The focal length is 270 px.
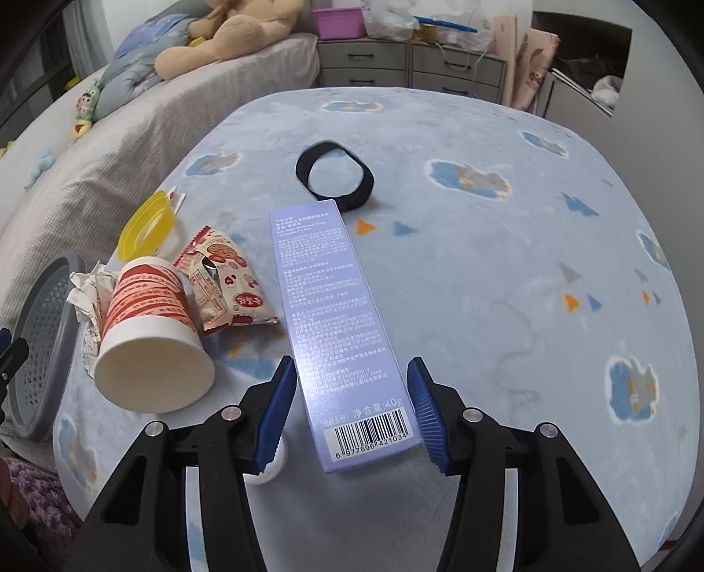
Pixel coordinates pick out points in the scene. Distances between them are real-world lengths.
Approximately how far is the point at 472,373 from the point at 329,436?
92mm

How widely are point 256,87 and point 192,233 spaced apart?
82.5 cm

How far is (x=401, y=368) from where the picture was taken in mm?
145

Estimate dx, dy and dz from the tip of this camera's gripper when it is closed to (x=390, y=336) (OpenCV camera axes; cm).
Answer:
(2.1, -1.2, 2.6)

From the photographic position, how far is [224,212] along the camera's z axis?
0.725 ft

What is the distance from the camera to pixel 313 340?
0.379ft

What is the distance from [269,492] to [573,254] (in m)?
0.28

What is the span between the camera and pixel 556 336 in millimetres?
144

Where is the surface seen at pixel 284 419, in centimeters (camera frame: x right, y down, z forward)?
(-2.6, 4.7, 9.2)

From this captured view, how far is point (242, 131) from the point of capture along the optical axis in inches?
12.47

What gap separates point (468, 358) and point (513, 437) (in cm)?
7.9

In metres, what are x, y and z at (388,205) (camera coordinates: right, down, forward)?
(0.029, -0.073, 0.210)

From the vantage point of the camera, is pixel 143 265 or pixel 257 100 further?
pixel 257 100

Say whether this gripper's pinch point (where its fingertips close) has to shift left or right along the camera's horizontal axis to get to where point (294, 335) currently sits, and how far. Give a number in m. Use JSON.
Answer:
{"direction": "left", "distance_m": 0.027}

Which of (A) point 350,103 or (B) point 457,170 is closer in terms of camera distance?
(B) point 457,170

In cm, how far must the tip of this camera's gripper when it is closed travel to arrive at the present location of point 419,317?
5.5

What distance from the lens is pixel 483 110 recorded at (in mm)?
331

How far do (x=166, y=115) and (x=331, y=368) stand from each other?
0.70 metres

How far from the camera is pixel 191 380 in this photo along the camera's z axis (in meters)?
0.12

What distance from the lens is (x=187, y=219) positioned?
0.22 metres

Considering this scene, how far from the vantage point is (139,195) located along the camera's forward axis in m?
0.43

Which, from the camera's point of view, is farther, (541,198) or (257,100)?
(257,100)

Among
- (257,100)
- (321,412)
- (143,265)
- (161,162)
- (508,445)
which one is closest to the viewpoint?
(508,445)

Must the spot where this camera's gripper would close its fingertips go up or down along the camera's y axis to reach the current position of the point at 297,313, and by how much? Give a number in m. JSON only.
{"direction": "up", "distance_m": 0.028}

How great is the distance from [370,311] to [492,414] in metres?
0.09

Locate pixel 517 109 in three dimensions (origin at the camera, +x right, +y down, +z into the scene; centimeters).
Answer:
(84.0, -94.5, 93.9)

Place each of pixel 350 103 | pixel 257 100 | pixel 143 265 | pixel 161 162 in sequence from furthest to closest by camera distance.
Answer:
pixel 161 162 > pixel 257 100 > pixel 350 103 > pixel 143 265
